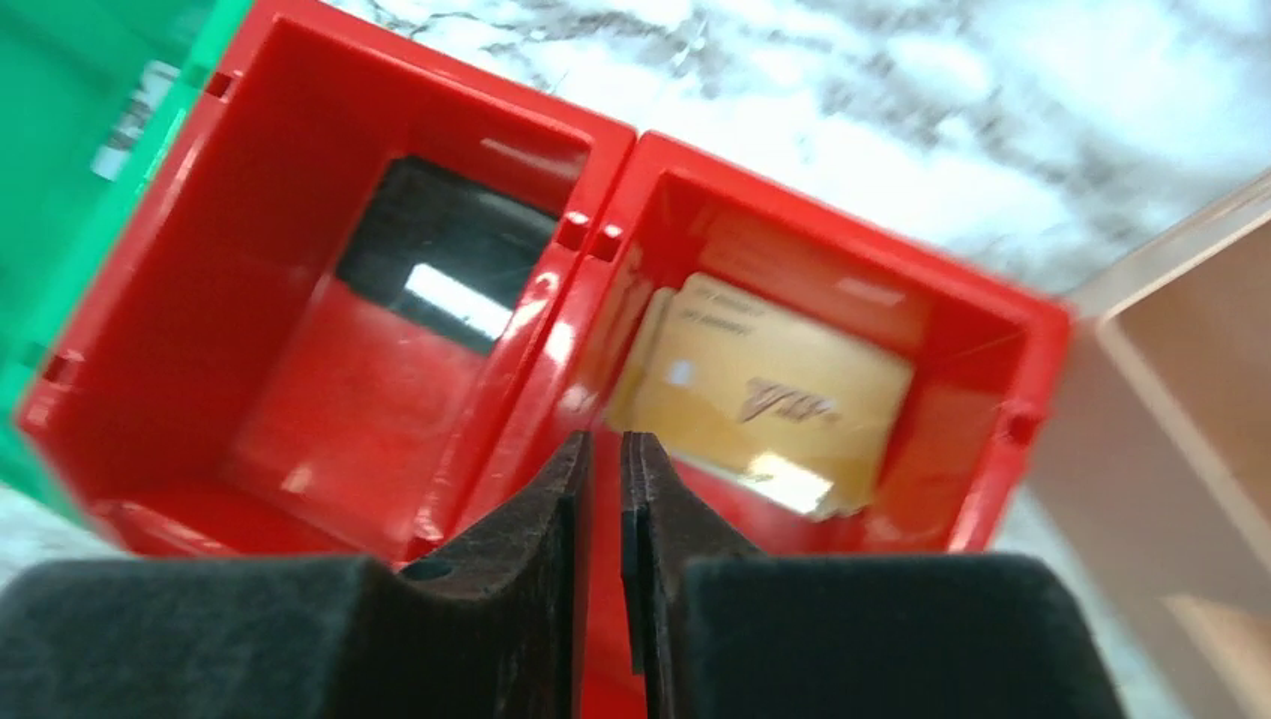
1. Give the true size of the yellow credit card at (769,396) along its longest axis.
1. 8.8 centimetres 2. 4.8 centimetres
1
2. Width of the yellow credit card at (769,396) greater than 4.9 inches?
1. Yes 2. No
2
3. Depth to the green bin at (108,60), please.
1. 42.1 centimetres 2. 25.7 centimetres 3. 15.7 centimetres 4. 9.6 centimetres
2
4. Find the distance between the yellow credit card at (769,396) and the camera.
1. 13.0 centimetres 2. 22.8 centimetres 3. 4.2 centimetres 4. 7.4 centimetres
2
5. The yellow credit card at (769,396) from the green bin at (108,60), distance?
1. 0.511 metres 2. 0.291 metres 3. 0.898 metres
2
